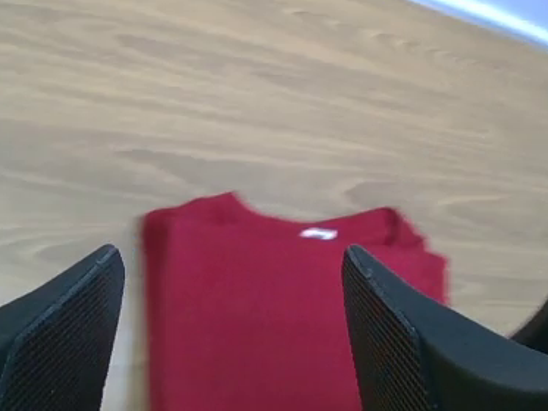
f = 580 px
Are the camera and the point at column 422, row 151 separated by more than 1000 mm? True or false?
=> false
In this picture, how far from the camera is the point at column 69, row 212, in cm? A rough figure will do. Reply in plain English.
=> In this image, the depth of the point at column 69, row 212 is roughly 36 cm.
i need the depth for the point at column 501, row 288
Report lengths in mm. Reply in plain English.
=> The camera sees the point at column 501, row 288 at a depth of 537 mm.
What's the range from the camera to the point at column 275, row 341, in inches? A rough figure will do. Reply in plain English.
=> In camera coordinates, the point at column 275, row 341 has a depth of 16 in.
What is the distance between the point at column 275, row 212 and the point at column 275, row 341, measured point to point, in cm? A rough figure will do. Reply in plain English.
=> Going straight from the point at column 275, row 212 to the point at column 275, row 341 covers 10 cm.
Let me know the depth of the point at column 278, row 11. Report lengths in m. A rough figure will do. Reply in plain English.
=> The estimated depth of the point at column 278, row 11 from the camera is 0.51 m.
